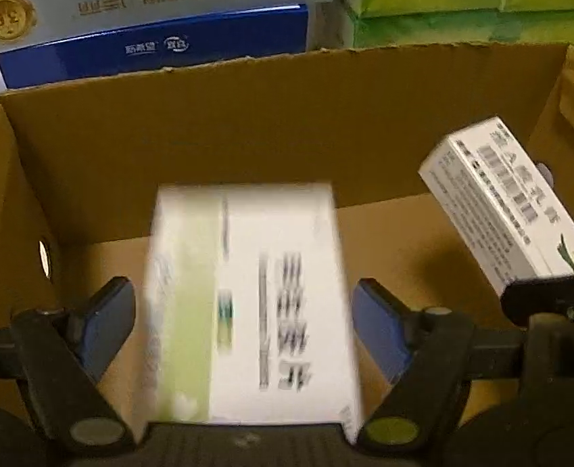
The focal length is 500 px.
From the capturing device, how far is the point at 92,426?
0.210 feet

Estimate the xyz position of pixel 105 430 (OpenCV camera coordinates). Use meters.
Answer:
(-0.024, 0.028, 0.063)

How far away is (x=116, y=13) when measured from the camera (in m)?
0.29

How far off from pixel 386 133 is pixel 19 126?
202 mm

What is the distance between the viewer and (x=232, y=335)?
0.14 m

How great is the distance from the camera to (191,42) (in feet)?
1.08

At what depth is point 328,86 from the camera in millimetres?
247

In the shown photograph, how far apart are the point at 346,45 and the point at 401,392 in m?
0.33

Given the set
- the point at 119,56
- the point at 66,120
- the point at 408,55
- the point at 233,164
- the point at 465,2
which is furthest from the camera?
the point at 465,2

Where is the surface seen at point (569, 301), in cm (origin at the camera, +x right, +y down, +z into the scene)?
(9.7, 2.6, 15.3)

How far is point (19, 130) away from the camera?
218mm

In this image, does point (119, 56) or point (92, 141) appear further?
point (119, 56)

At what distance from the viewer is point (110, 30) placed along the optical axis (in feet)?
0.99

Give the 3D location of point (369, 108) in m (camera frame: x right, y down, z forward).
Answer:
(0.046, -0.067, 0.267)

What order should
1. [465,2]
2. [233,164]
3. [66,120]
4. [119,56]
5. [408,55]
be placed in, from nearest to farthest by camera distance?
1. [66,120]
2. [408,55]
3. [233,164]
4. [119,56]
5. [465,2]

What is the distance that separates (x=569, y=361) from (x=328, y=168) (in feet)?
0.75

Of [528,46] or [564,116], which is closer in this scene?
[528,46]

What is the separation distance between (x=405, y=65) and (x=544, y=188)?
0.324 feet

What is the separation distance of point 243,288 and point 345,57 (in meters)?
0.14

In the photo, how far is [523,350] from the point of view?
8.8cm

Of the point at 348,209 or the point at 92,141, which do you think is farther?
the point at 348,209

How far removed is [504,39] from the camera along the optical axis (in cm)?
39.0

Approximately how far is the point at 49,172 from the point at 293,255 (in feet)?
0.53
